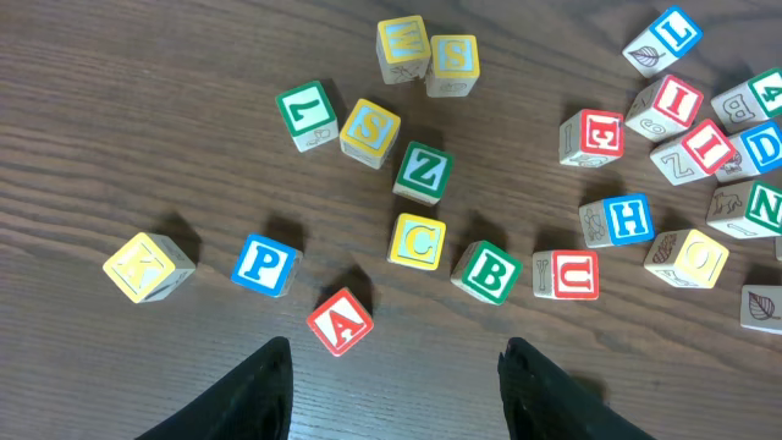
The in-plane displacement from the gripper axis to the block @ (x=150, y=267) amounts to 5.5 inches left and 2.0 inches down.
